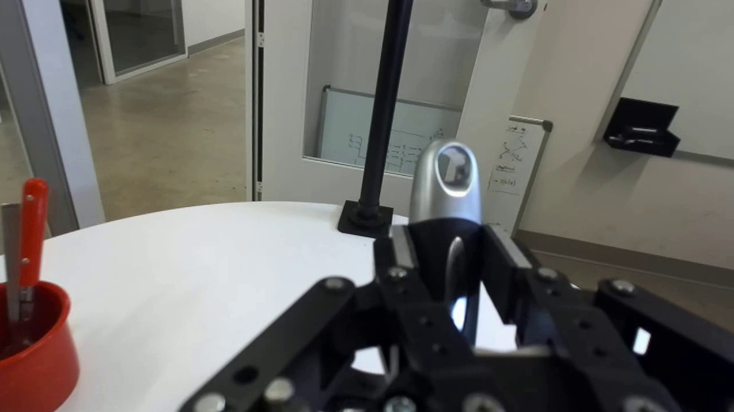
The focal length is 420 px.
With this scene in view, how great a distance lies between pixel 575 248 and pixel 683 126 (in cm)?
66.7

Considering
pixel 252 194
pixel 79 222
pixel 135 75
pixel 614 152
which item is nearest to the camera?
pixel 79 222

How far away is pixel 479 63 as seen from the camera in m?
1.52

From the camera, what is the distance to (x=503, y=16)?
1.43m

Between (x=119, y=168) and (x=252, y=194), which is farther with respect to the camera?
(x=119, y=168)

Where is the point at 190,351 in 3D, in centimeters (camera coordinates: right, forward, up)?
(-17.3, 41.5, -14.3)

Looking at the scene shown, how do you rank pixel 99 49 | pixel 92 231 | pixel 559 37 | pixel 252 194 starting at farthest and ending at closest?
pixel 99 49 → pixel 252 194 → pixel 559 37 → pixel 92 231

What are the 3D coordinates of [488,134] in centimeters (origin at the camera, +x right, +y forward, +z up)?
(47.4, 164.7, 27.9)

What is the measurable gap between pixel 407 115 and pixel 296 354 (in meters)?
1.77

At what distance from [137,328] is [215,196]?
1802mm

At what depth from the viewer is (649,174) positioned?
1777mm

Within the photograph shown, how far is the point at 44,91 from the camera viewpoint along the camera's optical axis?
2.356 ft

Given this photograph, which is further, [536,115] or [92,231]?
[536,115]

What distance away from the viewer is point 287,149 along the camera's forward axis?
1.84m

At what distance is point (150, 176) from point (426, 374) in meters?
2.46

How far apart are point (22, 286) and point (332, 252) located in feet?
1.09

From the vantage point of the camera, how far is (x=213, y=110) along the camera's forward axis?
3176mm

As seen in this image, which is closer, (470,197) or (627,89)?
(470,197)

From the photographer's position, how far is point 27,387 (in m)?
0.31

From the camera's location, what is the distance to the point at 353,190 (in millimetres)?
1881

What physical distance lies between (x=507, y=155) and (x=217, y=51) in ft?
13.14

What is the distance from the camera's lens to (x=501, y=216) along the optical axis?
1918 millimetres

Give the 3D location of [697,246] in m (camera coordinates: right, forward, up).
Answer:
(1.491, 1.914, -0.183)
